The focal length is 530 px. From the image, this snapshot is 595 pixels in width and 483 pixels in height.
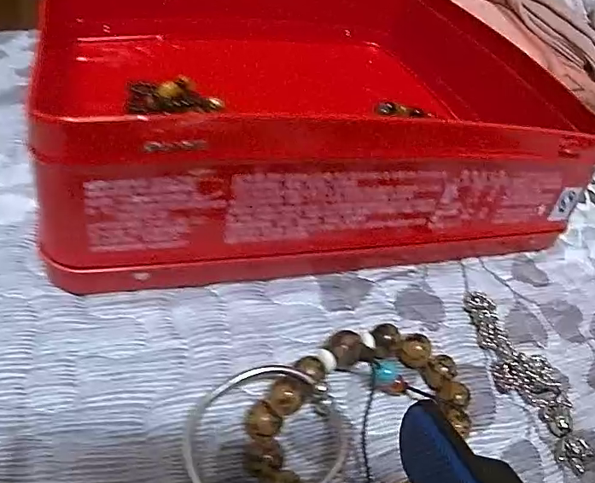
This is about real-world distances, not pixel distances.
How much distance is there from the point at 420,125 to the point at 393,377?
79 mm

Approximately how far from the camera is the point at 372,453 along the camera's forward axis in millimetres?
149

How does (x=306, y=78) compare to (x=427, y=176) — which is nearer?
(x=427, y=176)

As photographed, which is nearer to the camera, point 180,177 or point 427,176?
point 180,177

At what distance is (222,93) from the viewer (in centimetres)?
28.8

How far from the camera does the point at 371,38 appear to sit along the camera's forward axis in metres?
0.383

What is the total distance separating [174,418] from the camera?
142mm

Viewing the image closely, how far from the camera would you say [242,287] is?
0.608 ft

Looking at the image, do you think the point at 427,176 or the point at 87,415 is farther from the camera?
the point at 427,176

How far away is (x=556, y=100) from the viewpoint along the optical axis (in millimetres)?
245

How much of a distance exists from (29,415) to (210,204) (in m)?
0.083

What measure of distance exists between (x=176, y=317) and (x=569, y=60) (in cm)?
86.3

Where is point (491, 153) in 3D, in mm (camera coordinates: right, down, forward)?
(72, -32, 183)

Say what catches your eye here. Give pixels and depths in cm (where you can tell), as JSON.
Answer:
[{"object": "brown wooden bead bracelet", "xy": [351, 427]}, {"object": "red metal tin", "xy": [304, 205], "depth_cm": 16.9}]

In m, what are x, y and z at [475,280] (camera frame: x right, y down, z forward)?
(0.078, 0.016, 0.217)

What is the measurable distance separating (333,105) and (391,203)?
13.9 cm

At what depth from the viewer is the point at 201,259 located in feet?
0.563

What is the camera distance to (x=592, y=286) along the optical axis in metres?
0.235
